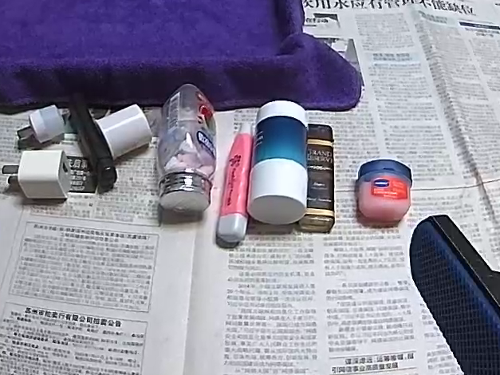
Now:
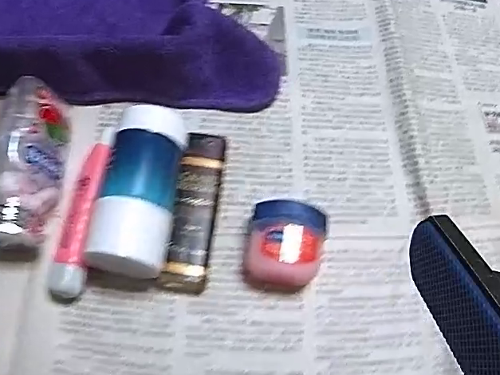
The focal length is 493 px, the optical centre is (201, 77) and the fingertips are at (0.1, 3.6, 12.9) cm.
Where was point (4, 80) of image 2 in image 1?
[156, 92]
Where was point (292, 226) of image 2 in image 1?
[390, 176]
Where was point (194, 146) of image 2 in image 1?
[312, 132]
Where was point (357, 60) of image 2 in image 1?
[412, 74]
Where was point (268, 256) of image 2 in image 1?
[376, 197]
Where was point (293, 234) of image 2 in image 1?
[391, 182]
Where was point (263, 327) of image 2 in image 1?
[376, 251]
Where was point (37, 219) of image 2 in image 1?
[208, 186]
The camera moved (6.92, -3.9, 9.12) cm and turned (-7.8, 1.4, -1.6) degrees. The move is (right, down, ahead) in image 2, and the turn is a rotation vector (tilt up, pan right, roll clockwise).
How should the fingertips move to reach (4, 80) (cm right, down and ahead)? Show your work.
Match in image 1: (156, 92)
Lens distortion: too large to triangulate
Depth by eye ≈ 25.7 cm
Right of the camera ≈ -10.9 cm
Down from the camera ≈ 0.2 cm
From the fingertips = (right, down, depth) - fingertips = (-10.9, 0.2, 25.7) - (0.1, 3.6, 12.9) = (-11.0, -3.4, 12.8) cm
Between the fingers? no
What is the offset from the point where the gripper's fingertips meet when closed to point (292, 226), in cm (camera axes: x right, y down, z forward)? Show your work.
Match in image 1: (390, 176)
Lens distortion: significant, but it mostly cancels in the depth
Corrected for the turn = (390, 176) rotated by (7.8, -1.4, 1.6) degrees = (371, 112)
Disparity in y = 112 - 226 = -114 px
Pixels from centre = 112 - 77 = 35 px
Depth = (focal length · move down - pixels from centre · move ahead) / disparity = (493 · (-3.9) - 35 · 9.12) / (-114) = (-1922.7 - 319.2) / (-114) = -2241.9 / (-114) = 19.7 cm
Right of the camera ≈ 3.8 cm
Down from the camera ≈ 6.2 cm
From the fingertips = (right, down, depth) - fingertips = (3.8, 6.2, 19.7) - (0.1, 3.6, 12.9) = (3.7, 2.6, 6.8) cm
Between the fingers? no
